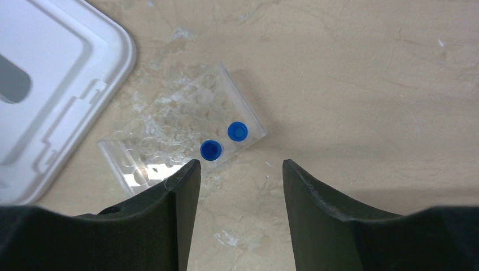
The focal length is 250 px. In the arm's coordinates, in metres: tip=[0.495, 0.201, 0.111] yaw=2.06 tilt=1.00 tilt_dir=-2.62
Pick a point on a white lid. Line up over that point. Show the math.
White lid: at (69, 53)
Going straight down, the gripper lands at: (247, 164)
Offset right in the picture ≈ -0.174 m
Offset up in the picture ≈ 0.109 m
Picture right, in the arm's axes = (cos(yaw), sin(yaw)) = (cos(2.06), sin(2.06)) = (-0.470, 0.883)
Picture up, in the arm's axes = (-sin(yaw), cos(yaw)) = (-0.883, -0.470)
Move = offset right × picture right + offset up × picture up = -0.174 × (-0.470, 0.883) + 0.109 × (-0.883, -0.470) = (-0.014, -0.205) m
Target = tip + move = (0.495, 0.201) + (-0.014, -0.205) = (0.481, -0.004) m
Distance to move = √((-0.014)² + (-0.205)²) = 0.205 m
Already lined up (within 0.02 m)? 0.205 ≥ 0.02, so no
